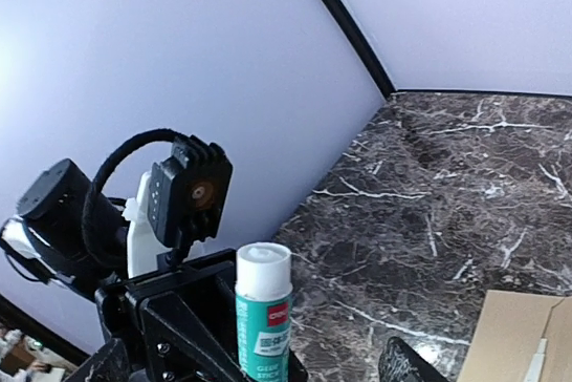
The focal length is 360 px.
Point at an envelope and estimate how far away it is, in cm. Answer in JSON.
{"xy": [512, 323], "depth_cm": 32.9}
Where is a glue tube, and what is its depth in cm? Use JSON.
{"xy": [264, 287], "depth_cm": 13.0}
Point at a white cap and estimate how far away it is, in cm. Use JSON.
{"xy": [264, 262], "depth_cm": 12.9}
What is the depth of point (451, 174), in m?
0.565
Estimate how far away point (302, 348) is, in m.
0.519
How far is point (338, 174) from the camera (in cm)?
78.5
